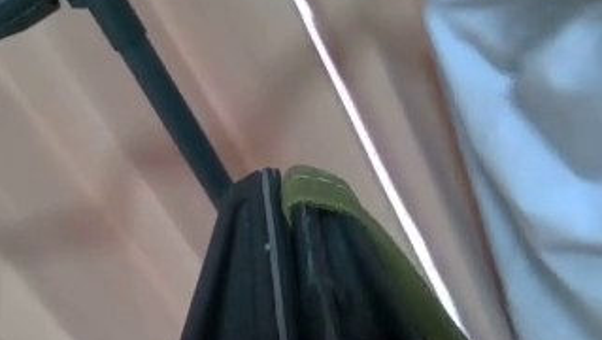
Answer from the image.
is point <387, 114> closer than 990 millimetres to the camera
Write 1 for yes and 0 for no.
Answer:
1
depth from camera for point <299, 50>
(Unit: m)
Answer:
0.531 metres
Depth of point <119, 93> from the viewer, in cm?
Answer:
52.4 centimetres
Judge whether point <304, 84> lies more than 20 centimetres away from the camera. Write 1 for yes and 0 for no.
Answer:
1
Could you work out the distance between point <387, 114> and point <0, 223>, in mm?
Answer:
374 millimetres
